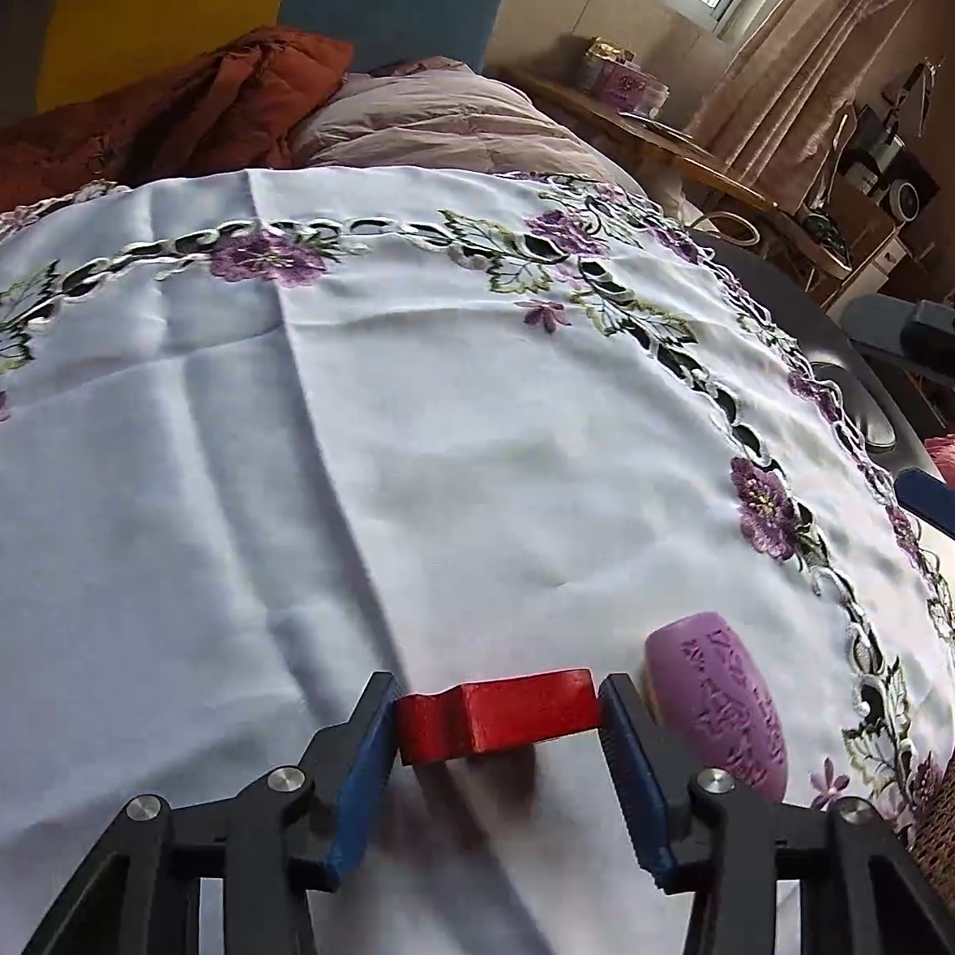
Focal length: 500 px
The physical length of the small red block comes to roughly 4.6 cm.
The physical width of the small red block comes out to 1.5 cm.
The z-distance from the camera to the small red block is 9.9 cm.
